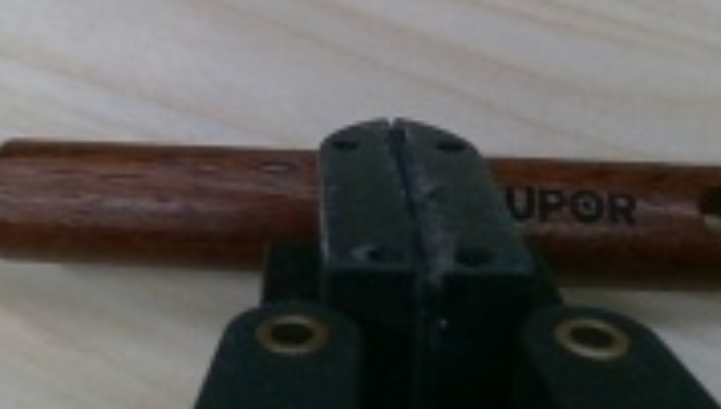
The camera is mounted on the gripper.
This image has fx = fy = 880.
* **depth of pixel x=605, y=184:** 12.3 centimeters.
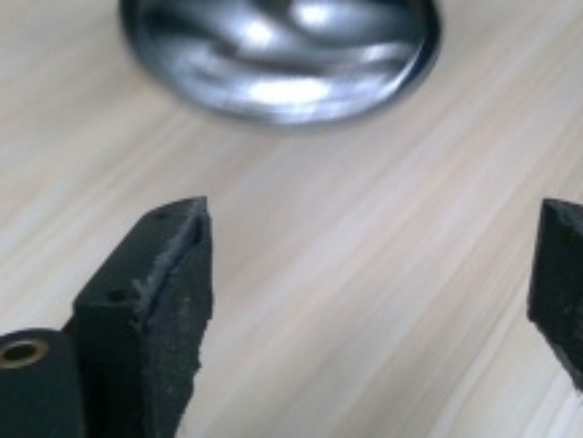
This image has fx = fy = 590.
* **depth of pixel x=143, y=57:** 24.8 centimeters.
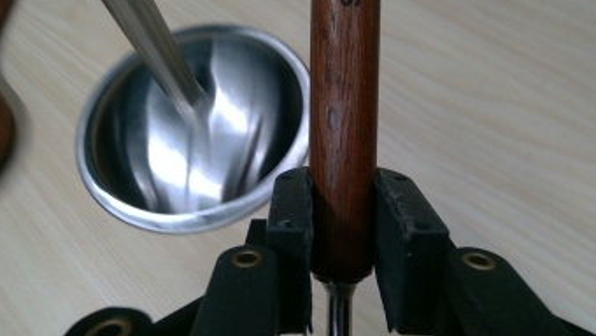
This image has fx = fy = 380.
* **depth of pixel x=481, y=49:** 23.9 centimeters.
